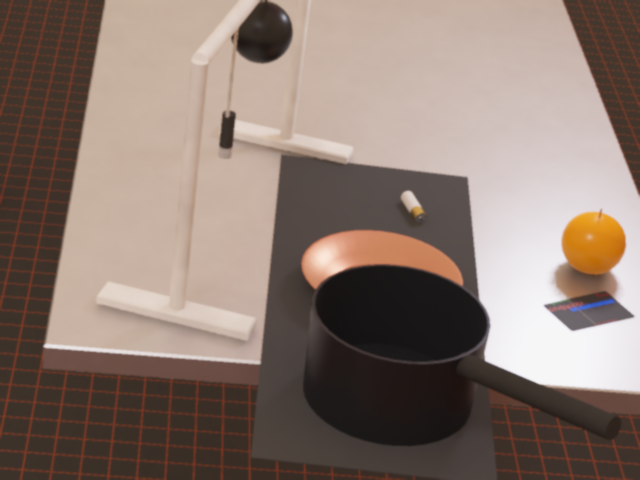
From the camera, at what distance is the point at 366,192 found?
6.692 feet

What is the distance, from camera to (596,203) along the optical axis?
6.847ft

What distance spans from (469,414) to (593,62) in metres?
2.507

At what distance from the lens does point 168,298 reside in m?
1.774

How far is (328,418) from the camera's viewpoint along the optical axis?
1639 millimetres

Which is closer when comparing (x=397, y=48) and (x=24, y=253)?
(x=397, y=48)

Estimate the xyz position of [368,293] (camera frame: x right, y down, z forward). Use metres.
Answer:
(0.048, 0.053, 1.728)

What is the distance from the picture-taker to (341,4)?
2516 millimetres

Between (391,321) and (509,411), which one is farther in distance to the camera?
(509,411)

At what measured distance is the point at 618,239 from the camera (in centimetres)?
190.9

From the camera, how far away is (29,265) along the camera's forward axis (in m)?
3.021

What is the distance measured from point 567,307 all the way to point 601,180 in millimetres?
313

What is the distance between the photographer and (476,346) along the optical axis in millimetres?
1612

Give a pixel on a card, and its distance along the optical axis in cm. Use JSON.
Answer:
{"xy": [588, 311], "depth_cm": 187.2}

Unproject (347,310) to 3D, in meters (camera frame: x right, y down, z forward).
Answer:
(0.027, 0.069, 1.727)

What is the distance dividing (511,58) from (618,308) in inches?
24.88

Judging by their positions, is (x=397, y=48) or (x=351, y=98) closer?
(x=351, y=98)

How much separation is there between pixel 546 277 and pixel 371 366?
0.403 meters
